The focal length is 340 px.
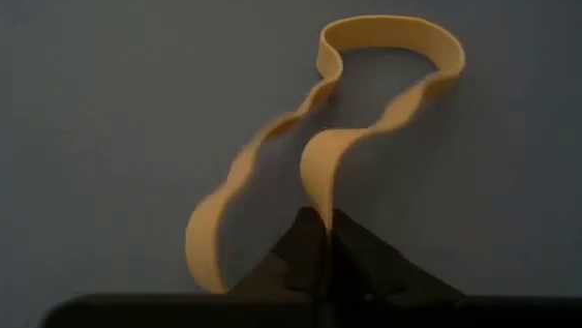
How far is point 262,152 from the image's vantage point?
0.421 feet

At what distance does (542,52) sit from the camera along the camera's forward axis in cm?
14.1

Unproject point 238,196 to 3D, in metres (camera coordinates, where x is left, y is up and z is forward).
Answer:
(0.018, -0.011, 0.117)

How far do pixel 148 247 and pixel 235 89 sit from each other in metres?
0.076

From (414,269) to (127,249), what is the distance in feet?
0.301

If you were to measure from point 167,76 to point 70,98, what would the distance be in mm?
47

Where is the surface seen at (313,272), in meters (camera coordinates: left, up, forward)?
(-0.004, -0.021, 0.066)

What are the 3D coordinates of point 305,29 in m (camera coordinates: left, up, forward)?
(-0.007, 0.067, 0.169)

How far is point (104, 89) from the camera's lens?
160mm

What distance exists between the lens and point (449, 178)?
113 millimetres

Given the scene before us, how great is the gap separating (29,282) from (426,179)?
13.6 cm

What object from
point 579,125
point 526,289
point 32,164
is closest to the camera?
point 526,289

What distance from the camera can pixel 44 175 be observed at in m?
0.135

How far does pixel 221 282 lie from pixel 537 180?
10.6 cm

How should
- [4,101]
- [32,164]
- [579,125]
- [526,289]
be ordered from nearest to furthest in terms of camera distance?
[526,289] → [579,125] → [32,164] → [4,101]

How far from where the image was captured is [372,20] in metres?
0.149

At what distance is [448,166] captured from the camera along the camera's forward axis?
0.378ft

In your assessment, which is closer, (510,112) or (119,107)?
(510,112)

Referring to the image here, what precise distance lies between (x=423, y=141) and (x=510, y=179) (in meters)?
0.031

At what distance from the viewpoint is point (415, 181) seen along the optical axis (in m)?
0.113

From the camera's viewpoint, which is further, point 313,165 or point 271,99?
point 271,99

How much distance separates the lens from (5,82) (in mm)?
174

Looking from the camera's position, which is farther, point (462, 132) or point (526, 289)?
point (462, 132)
